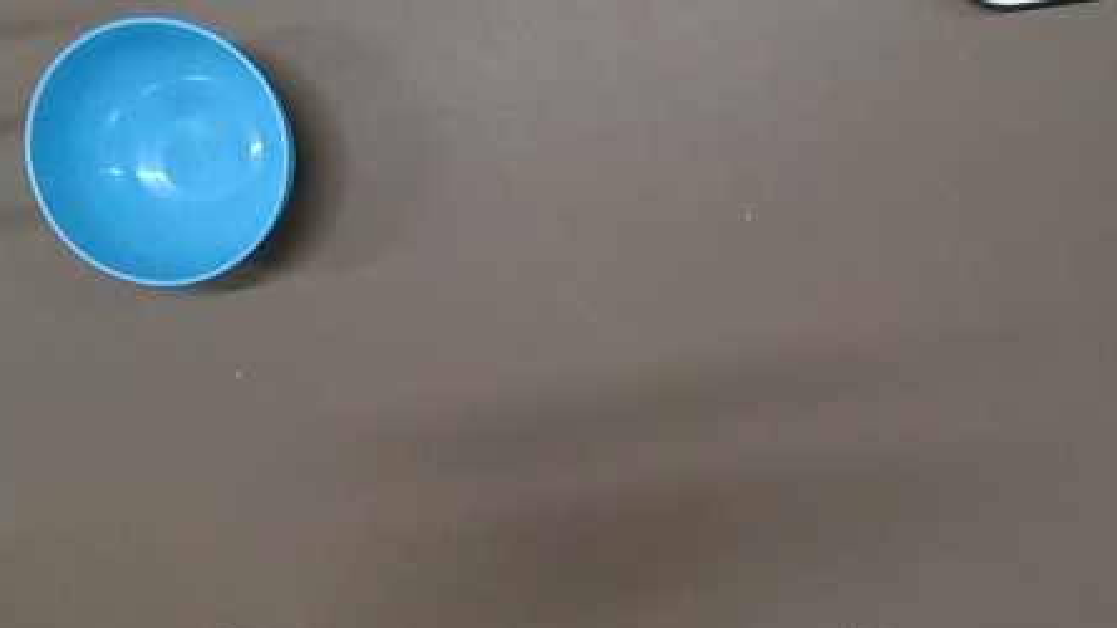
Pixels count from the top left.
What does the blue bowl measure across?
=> Something like 5.2 inches.
